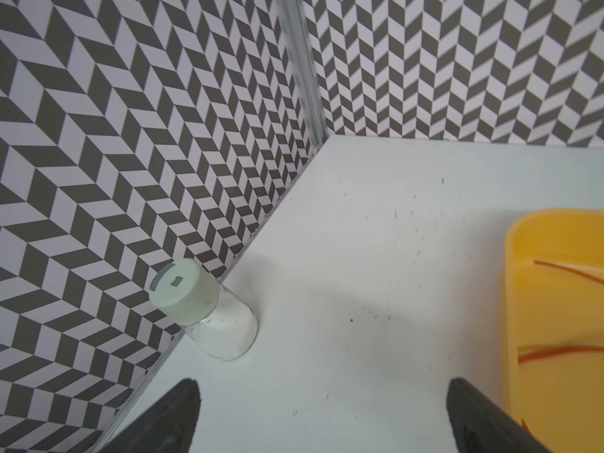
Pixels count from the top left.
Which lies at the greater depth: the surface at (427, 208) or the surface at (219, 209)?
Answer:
the surface at (219, 209)
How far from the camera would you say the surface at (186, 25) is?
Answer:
35.1 centimeters
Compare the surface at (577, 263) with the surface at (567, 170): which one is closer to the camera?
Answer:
the surface at (577, 263)
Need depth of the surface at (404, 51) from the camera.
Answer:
46.0 centimeters
